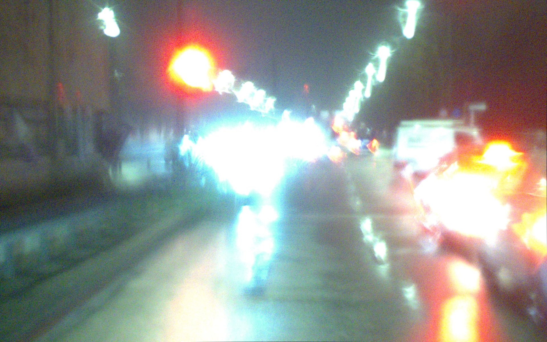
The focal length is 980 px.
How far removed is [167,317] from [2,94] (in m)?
3.93

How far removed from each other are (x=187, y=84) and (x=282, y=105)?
33.6m

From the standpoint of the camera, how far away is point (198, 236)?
607 inches

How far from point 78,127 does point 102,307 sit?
589 cm

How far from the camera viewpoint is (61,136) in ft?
45.0

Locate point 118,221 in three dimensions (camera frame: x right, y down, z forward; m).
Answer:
(-2.64, 0.91, 16.79)

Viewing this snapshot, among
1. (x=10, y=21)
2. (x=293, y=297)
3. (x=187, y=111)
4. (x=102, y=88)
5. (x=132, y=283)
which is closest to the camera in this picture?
(x=293, y=297)

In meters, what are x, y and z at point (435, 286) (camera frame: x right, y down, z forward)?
(1.75, 1.26, 10.40)

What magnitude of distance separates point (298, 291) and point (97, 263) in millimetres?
2449

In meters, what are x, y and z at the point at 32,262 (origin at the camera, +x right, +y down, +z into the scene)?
(-2.69, 1.07, 10.98)

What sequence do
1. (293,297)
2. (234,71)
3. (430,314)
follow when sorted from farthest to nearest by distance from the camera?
(234,71)
(293,297)
(430,314)

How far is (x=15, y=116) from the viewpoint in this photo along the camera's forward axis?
11.5 meters

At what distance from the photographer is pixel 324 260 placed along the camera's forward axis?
40.5 ft

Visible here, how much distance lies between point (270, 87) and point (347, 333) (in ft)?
162

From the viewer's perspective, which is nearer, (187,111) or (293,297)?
(293,297)

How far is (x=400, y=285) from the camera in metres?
10.4

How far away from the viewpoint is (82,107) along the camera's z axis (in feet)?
48.9

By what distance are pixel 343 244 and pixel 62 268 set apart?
16.0 feet

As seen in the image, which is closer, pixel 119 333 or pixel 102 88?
pixel 119 333

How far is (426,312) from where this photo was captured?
872cm

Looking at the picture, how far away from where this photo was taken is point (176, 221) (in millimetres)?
16401

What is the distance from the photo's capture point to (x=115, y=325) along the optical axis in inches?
321

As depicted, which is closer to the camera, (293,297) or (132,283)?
(293,297)
